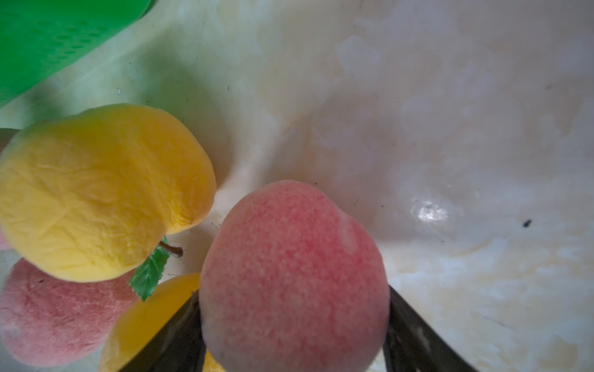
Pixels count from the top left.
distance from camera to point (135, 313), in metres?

That's 0.113 metres.

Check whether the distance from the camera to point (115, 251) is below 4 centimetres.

no

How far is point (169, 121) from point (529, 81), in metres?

Roughly 0.155 metres in a straight line.

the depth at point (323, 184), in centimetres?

Estimated at 12.1 centimetres.

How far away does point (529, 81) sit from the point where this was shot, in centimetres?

It's about 8.8 centimetres away.

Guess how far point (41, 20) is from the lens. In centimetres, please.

It's about 7.9 centimetres away.

